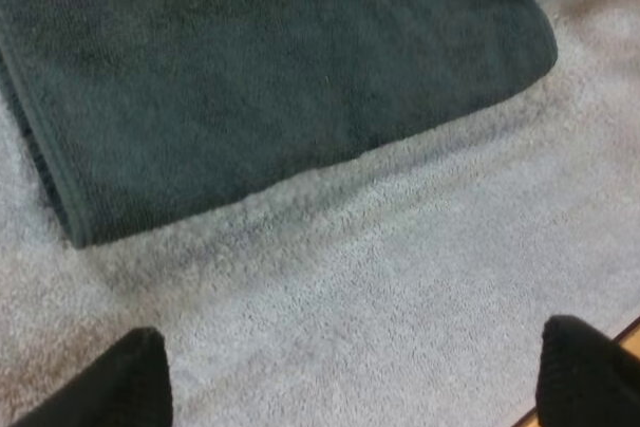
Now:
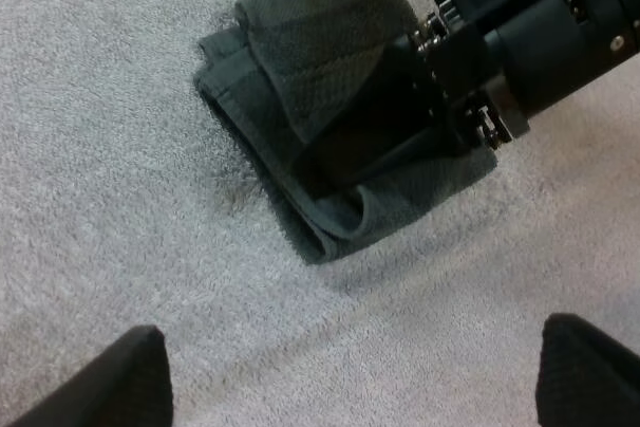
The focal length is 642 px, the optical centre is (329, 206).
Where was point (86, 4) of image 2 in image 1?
out of view
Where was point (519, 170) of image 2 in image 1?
[560, 70]
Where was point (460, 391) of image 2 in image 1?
[484, 293]
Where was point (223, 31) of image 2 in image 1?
out of view
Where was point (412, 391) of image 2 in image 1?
[435, 291]
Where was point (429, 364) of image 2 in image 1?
[453, 265]
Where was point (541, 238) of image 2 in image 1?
[578, 143]
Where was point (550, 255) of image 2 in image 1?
[586, 161]
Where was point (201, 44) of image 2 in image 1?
out of view
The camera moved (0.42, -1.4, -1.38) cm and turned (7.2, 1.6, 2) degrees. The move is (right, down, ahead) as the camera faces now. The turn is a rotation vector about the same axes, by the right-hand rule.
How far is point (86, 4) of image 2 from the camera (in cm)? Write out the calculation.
Same point in image 1: out of view, so can't triangulate
Depth ≈ 32.4 cm
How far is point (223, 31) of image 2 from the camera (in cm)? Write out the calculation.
Same point in image 1: out of view, so can't triangulate
Depth ≈ 35.0 cm
